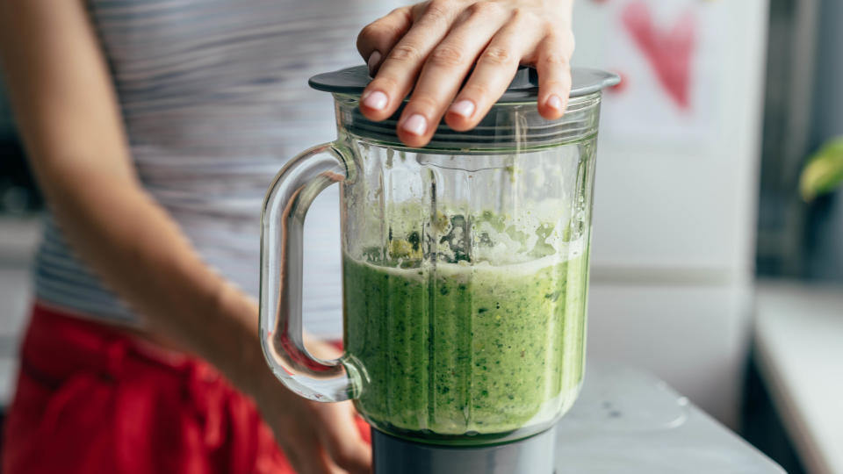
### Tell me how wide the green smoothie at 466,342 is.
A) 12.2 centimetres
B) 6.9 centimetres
A

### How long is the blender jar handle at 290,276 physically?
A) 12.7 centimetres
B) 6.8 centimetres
A

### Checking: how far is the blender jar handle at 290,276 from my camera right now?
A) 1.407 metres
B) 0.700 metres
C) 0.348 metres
B

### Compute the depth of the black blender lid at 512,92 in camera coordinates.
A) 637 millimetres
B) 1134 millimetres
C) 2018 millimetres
A

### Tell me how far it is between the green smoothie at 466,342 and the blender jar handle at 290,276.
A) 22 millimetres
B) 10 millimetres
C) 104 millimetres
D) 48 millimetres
C

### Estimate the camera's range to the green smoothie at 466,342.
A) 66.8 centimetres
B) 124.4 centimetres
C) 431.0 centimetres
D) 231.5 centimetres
A

